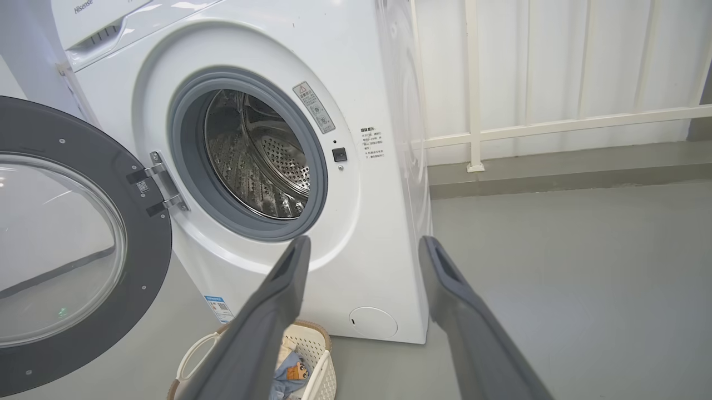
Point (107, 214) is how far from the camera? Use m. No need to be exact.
Looks like 0.47 metres.
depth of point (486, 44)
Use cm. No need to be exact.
98 centimetres or so.
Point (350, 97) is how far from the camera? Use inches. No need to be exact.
15 inches, roughly.
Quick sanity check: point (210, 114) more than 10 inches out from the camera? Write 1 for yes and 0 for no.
1
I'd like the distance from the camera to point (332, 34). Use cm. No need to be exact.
Roughly 35 centimetres.
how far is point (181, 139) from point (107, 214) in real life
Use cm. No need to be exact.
Roughly 19 centimetres.
